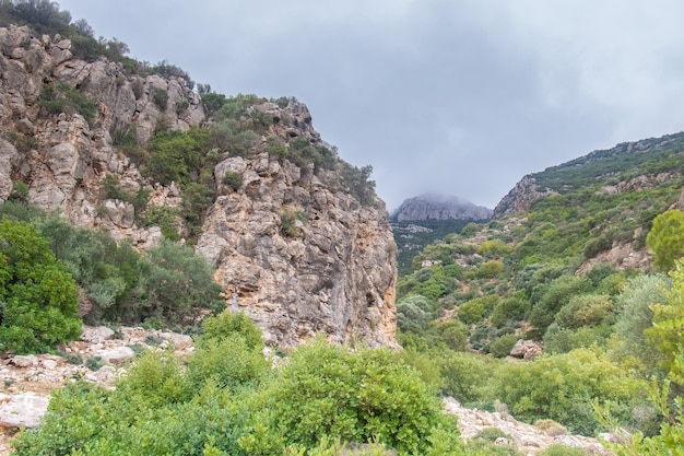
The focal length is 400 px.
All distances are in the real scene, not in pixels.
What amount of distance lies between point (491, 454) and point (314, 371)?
417 centimetres

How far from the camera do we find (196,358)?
8.08m

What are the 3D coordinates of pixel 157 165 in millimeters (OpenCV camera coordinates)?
(-10756, -3638, 23281)

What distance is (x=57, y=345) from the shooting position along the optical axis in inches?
413

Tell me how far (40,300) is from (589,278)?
40441 mm

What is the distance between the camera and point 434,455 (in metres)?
3.96

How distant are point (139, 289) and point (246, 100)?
73.3 ft

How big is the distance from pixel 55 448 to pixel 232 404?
1944 mm

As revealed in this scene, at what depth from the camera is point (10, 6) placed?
24062 mm

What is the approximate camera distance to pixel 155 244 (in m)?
19.5

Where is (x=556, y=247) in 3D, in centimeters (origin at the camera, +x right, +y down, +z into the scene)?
(2997, 275, 5562)

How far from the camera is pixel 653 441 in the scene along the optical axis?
2404 mm

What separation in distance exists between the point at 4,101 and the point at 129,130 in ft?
20.6

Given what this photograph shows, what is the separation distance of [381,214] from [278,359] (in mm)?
23520

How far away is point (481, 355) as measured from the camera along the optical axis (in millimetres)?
33031

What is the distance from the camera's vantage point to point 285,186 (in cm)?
2533

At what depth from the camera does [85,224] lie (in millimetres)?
18062

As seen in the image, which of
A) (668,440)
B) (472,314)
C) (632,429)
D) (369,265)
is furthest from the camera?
(472,314)

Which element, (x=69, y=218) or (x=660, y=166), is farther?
(x=660, y=166)

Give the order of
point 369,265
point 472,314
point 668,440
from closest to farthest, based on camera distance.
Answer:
point 668,440
point 369,265
point 472,314

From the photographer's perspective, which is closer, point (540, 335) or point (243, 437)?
point (243, 437)

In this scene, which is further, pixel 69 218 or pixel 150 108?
pixel 150 108

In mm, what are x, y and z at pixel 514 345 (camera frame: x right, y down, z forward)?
(15303, 10396, 35438)
